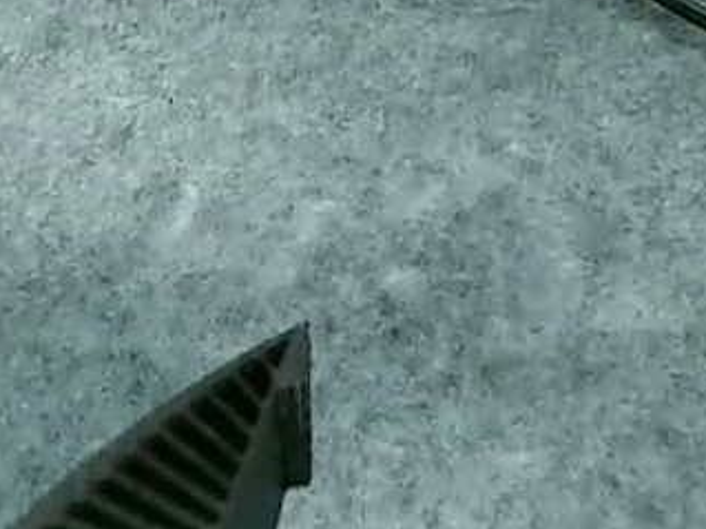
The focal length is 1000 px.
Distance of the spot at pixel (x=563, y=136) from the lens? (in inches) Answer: about 6.9 inches
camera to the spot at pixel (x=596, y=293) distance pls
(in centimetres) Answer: about 17.0 centimetres
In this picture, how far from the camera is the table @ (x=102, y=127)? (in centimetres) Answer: about 18.4 centimetres
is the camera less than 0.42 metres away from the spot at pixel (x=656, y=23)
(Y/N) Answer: Y
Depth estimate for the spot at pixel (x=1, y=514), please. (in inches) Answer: about 6.8 inches
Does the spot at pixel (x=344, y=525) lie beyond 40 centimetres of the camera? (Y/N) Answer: N
